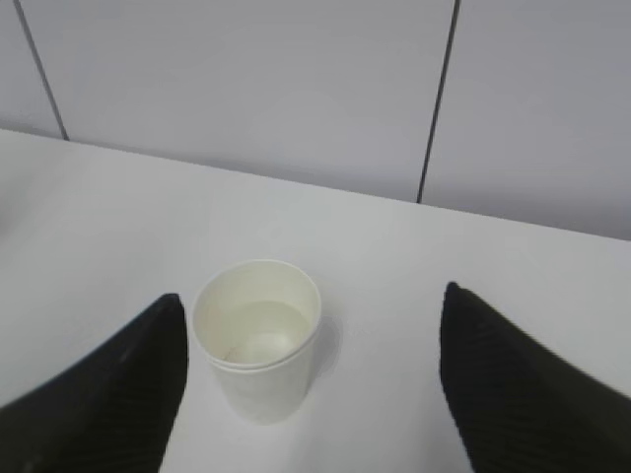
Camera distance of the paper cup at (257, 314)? The paper cup at (257, 314) sits about 32.2 centimeters away.
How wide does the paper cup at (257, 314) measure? 6.6 centimeters or so.
